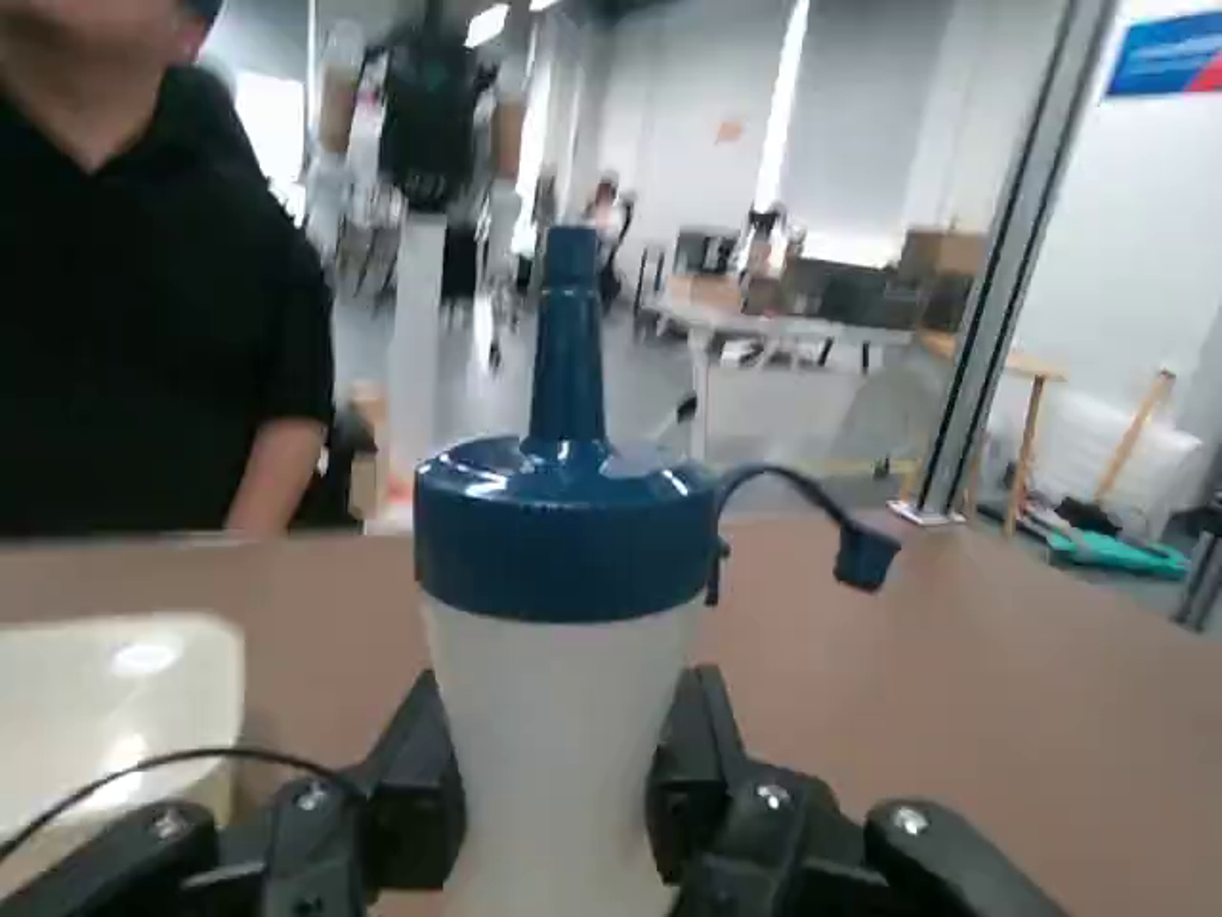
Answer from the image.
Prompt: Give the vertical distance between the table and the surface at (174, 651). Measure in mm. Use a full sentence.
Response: Measured up from the table, the surface at (174, 651) is at 68 mm.

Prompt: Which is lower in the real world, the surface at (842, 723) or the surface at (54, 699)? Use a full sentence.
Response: The one that's lower is the surface at (842, 723).

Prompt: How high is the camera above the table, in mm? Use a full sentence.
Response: The lens's height over the table is 280 mm.

